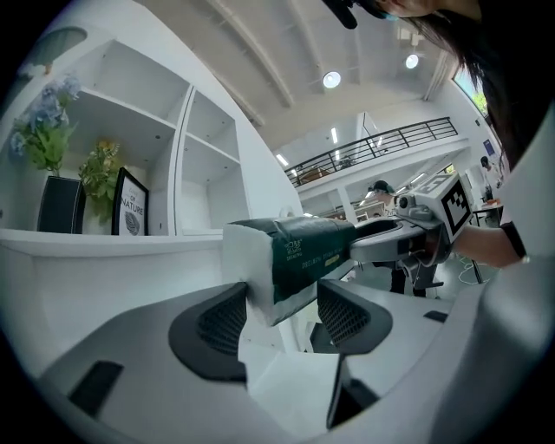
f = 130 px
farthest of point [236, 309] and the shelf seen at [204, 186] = shelf seen at [204, 186]
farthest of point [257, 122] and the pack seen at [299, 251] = point [257, 122]
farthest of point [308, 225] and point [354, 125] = point [354, 125]
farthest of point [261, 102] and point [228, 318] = point [261, 102]
